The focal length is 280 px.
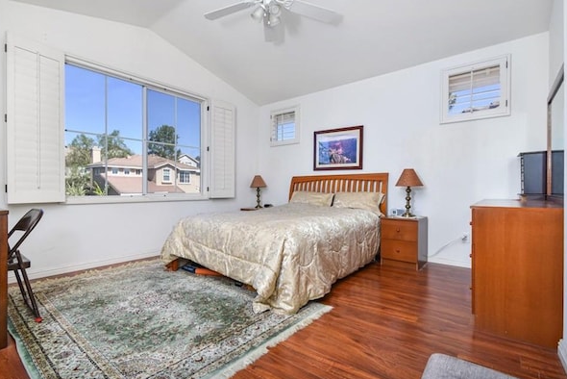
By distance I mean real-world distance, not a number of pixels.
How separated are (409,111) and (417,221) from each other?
155 cm

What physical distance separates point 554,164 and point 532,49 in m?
1.56

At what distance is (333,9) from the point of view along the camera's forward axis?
10.1 feet

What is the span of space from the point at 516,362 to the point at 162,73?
4.68 m

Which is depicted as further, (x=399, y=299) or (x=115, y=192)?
(x=115, y=192)

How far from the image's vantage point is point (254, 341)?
170 cm

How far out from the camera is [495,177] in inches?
127

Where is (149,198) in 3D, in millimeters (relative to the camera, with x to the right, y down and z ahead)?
(-1879, 127, 3841)

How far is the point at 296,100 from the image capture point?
4.97 meters

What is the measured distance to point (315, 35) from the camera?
11.4ft

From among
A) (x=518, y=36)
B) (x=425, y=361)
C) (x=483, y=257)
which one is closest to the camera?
(x=425, y=361)

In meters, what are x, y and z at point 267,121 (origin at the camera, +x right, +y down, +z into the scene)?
(-0.31, -1.32, 5.39)

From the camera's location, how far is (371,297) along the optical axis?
2442 mm

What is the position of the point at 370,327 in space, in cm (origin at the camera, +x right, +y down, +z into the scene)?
(59, 94, 191)

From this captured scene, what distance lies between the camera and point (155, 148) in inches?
157

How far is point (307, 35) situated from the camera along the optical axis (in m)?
3.50

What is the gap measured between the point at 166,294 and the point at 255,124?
12.4 feet

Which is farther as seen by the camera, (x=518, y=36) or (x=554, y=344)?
(x=518, y=36)

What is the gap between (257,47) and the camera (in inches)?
152

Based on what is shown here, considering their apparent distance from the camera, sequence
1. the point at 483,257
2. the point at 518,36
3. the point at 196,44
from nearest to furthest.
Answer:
1. the point at 483,257
2. the point at 518,36
3. the point at 196,44

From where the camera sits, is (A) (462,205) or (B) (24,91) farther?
(A) (462,205)

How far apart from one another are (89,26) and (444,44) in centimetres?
422

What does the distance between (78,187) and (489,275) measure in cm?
412
